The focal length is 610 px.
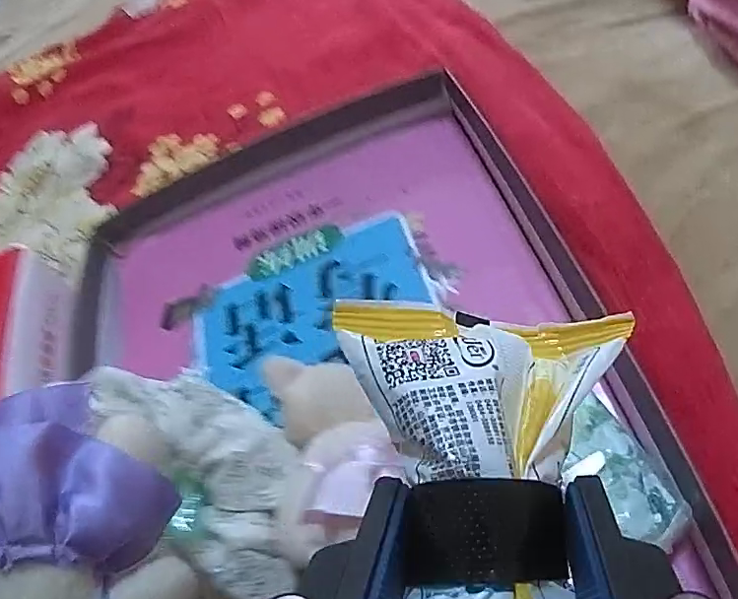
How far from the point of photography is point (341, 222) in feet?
0.999

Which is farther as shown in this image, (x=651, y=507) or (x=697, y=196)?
(x=697, y=196)

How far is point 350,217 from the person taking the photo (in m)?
0.305

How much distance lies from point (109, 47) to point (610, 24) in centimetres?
50.2

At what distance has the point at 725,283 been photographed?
0.224 meters

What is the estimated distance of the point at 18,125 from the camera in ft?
1.822

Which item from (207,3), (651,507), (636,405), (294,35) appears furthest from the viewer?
(207,3)

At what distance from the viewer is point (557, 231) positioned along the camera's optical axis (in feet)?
0.808

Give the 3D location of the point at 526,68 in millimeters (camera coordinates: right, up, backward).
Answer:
(88, 138, -331)

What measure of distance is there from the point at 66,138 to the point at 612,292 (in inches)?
19.06

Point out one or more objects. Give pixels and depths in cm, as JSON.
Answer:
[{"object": "snack packet", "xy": [479, 398], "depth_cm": 11.5}]

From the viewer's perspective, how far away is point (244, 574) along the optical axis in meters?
0.150

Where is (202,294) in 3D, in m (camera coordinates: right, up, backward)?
(-0.087, 0.004, -0.308)

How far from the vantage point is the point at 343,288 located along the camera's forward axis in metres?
0.280

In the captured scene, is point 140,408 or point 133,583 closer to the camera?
point 133,583

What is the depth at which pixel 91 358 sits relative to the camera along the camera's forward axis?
29.0 centimetres

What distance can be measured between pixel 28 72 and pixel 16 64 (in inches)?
1.63

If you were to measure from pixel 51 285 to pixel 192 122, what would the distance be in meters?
0.197
